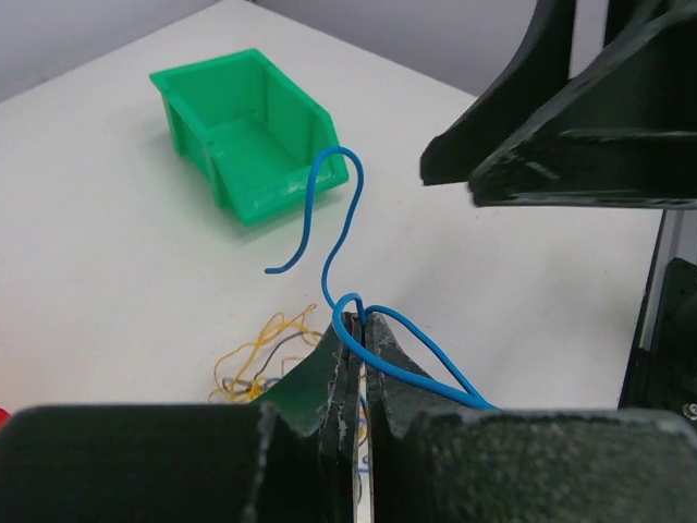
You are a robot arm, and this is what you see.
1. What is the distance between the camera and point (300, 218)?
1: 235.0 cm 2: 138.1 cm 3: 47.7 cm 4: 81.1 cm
3
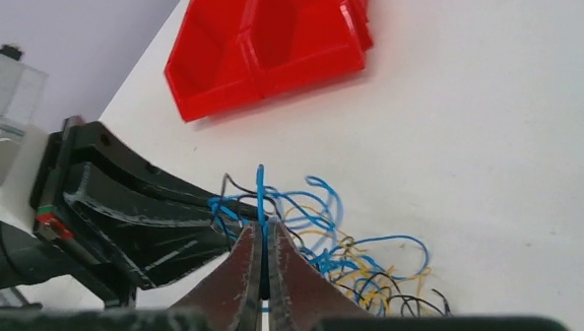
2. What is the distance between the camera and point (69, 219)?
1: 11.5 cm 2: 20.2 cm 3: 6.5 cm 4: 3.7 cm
2
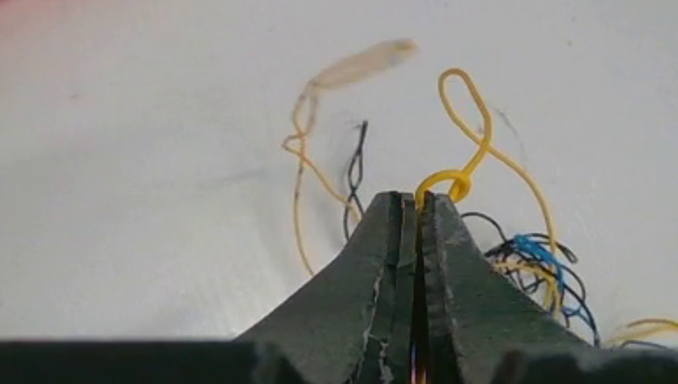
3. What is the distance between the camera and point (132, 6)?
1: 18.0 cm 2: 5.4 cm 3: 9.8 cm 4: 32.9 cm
4
